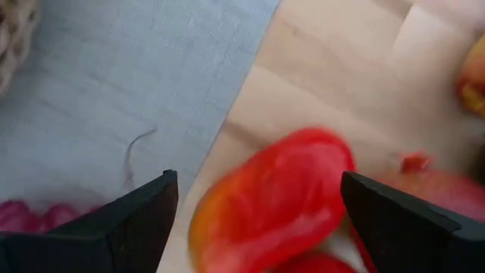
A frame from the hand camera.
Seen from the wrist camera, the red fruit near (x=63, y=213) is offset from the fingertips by 4.8 inches to the left.
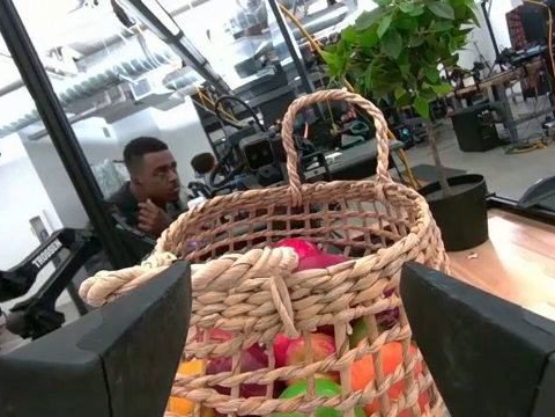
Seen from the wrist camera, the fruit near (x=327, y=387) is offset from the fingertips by 0.9 inches to the right.
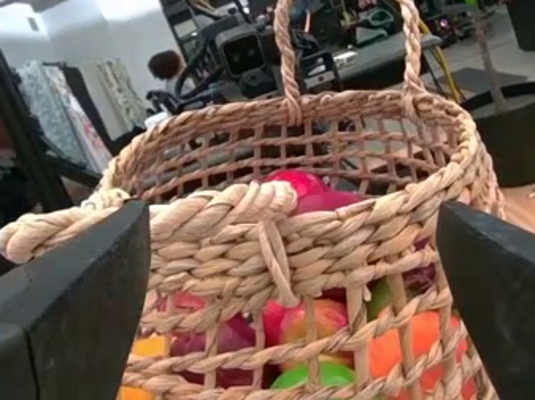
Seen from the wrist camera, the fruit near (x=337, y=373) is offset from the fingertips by 1.0 inches to the right.
